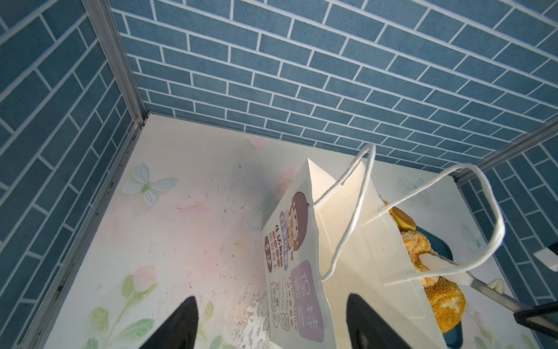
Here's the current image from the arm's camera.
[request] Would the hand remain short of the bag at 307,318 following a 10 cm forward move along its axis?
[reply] No
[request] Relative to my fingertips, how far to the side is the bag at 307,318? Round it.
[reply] About 0.04 m right, I think.
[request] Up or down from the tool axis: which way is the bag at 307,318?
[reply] Move the gripper down.
